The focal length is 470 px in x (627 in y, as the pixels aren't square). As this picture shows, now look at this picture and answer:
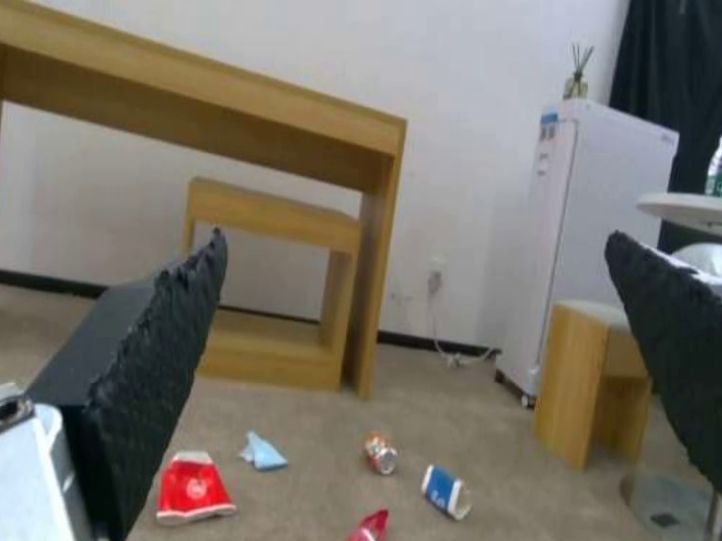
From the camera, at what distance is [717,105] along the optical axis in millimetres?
2643

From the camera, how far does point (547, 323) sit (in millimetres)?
1915

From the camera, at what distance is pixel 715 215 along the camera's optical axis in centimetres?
121.2

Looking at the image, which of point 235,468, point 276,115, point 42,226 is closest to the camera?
point 235,468

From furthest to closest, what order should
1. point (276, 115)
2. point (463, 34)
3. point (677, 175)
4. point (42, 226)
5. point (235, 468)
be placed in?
point (677, 175)
point (463, 34)
point (42, 226)
point (276, 115)
point (235, 468)

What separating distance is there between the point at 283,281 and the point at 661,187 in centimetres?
171.0

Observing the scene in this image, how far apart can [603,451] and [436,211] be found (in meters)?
1.111

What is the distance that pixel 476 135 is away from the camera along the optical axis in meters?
2.345

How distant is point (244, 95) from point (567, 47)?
1845 mm

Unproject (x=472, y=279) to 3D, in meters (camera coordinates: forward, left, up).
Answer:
(2.441, -0.594, -0.035)

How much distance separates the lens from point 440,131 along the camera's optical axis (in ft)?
7.525

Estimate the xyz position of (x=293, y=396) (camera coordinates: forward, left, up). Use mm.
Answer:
(1571, 226, -320)

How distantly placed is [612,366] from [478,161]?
3.584 feet

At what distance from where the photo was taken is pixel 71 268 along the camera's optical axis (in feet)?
6.410

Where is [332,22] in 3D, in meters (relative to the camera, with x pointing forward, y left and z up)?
(2.090, 0.133, 0.854)

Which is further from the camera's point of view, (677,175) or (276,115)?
(677,175)

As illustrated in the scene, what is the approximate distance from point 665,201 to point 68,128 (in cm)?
218.4

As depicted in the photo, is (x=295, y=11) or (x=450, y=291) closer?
(x=295, y=11)

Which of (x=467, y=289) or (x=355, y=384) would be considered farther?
(x=467, y=289)

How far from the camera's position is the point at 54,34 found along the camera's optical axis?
1304 mm

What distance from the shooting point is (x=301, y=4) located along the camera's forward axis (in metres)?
2.044

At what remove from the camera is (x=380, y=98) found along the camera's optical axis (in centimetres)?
219.1

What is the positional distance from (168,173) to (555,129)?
1.693m
